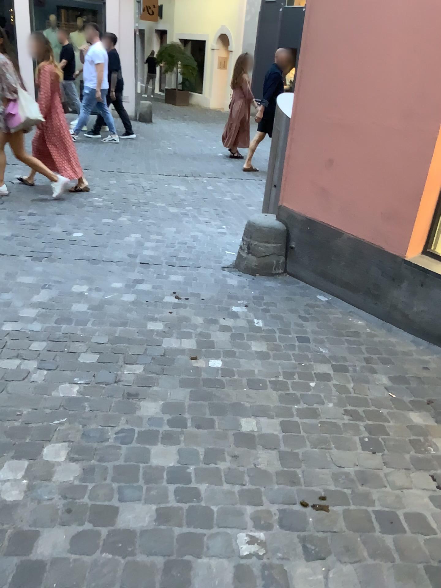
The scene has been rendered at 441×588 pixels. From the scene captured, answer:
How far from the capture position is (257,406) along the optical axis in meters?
2.14

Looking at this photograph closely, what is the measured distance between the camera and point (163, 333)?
2.71m

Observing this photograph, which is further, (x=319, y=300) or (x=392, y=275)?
(x=319, y=300)

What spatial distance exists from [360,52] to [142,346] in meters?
2.13

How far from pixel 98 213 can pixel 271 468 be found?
3591 millimetres

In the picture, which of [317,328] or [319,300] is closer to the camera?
[317,328]

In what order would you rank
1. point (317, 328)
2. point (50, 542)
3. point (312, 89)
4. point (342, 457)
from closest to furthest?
point (50, 542), point (342, 457), point (317, 328), point (312, 89)

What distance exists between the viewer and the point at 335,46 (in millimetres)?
3027

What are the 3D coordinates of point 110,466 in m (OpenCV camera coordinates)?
(-0.39, 0.63, 1.72)

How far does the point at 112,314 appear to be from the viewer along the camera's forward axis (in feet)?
9.43

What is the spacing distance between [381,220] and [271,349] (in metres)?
1.07

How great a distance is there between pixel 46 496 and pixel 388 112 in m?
2.57

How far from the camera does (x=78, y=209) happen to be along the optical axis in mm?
4863

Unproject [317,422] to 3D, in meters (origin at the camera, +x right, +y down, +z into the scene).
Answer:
(0.41, 0.57, 2.06)

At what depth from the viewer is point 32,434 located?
184 centimetres

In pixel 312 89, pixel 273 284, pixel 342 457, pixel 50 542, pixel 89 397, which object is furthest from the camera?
pixel 273 284

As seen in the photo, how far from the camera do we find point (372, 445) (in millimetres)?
1939

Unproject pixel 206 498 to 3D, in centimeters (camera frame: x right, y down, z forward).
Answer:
(-4, 70, 162)

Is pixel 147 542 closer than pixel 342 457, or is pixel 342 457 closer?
pixel 147 542

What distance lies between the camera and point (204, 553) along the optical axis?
1.43m

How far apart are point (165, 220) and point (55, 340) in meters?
2.45

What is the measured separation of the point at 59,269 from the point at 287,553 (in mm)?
2612

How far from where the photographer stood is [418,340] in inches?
112
